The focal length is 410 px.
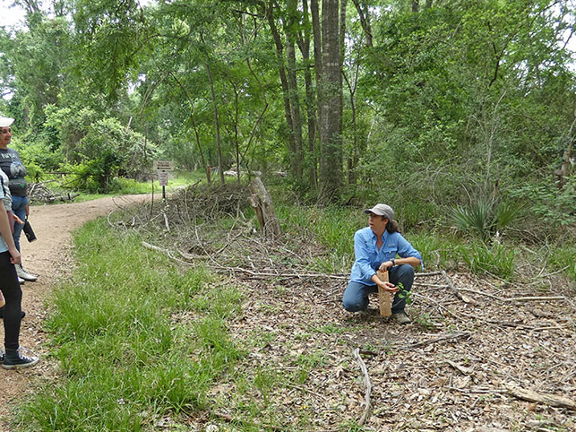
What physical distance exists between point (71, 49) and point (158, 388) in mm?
9577

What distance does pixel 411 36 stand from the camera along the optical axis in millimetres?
9728

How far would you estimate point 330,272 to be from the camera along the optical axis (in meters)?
5.50

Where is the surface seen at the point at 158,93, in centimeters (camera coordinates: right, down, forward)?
(-330, -306, 1008)

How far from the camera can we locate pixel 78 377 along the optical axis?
113 inches

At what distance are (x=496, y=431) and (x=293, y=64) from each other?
9.71 m

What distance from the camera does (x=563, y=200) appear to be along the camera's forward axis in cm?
683

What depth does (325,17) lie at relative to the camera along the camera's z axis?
8.90m

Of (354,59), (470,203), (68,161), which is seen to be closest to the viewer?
(470,203)

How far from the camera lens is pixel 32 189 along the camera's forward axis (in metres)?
14.3

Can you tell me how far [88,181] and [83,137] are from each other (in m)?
2.35

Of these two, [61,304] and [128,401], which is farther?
[61,304]

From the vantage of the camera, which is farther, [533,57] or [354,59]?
[354,59]

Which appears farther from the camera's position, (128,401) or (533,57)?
(533,57)

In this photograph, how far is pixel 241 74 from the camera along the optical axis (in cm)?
980

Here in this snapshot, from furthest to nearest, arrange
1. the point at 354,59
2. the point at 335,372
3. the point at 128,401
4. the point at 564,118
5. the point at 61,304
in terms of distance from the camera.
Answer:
the point at 354,59 → the point at 564,118 → the point at 61,304 → the point at 335,372 → the point at 128,401

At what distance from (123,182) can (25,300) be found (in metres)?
16.3

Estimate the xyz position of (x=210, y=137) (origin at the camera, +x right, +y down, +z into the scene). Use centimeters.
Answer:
(-232, -227, 1180)

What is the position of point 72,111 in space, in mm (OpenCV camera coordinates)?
(-10322, -4960, 18659)

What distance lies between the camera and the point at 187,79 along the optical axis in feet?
31.7

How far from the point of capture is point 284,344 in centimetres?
375

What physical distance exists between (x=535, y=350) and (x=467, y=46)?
6.99 metres

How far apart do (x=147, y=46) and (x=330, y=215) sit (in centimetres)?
599
